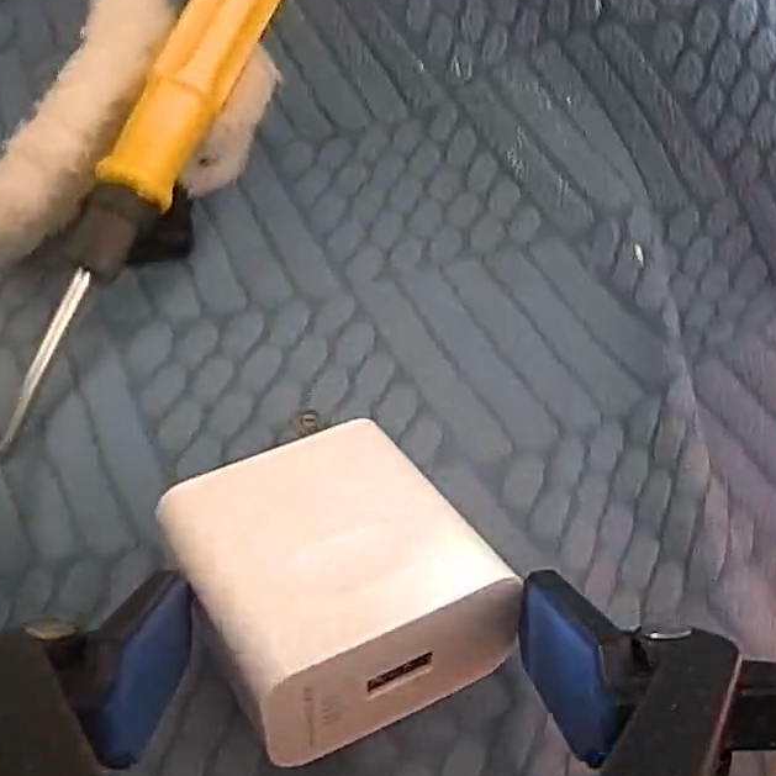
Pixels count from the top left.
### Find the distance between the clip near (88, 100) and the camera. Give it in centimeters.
roughly 20.8 cm

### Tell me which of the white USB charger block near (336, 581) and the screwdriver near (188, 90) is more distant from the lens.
the screwdriver

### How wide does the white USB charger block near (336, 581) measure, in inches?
roughly 1.5 in

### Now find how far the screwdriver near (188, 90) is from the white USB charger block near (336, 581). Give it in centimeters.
roughly 13.2 cm

